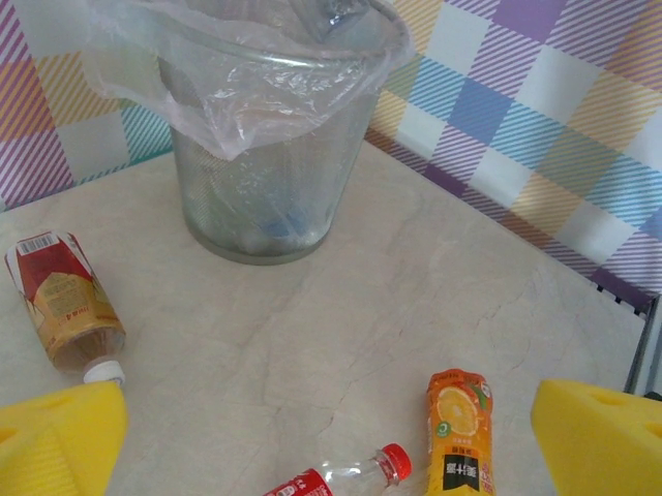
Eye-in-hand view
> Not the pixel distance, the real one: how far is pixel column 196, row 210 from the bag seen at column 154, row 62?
Roughly 19.2 cm
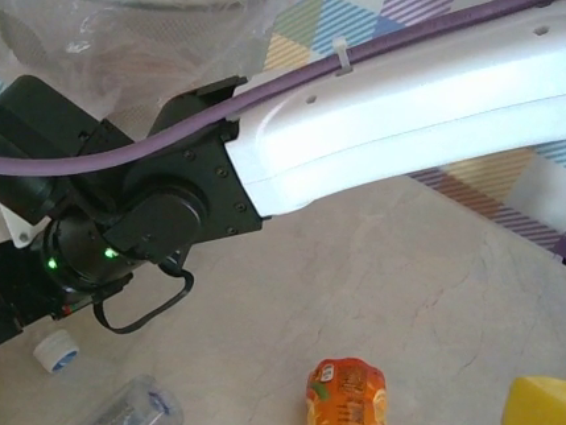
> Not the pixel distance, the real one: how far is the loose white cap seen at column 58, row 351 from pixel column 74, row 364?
Roughly 2.9 cm
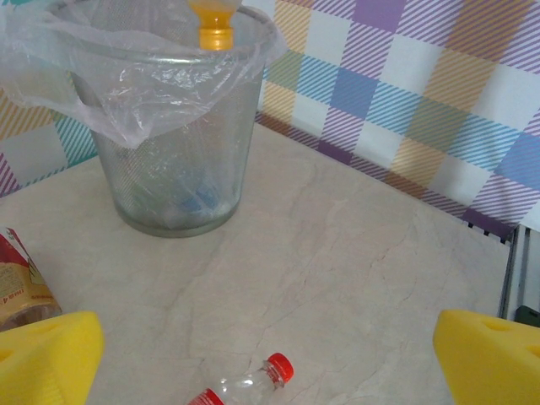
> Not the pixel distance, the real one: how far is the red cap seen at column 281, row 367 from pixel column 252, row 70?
Roughly 31.1 cm
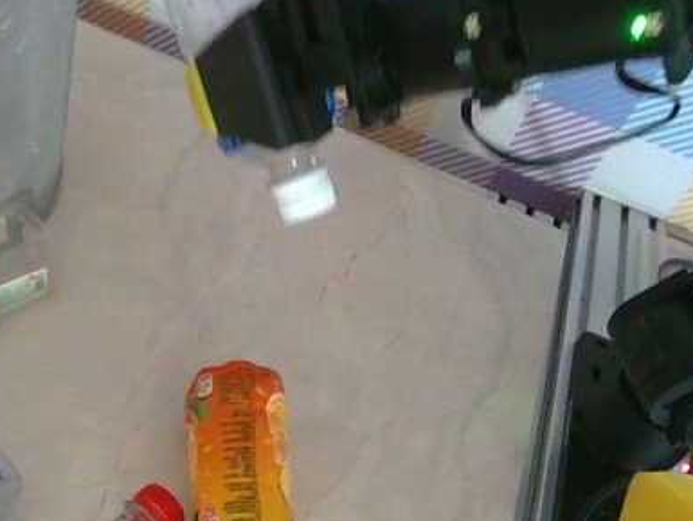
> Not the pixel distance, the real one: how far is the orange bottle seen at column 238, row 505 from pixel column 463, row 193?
Roughly 43.3 cm
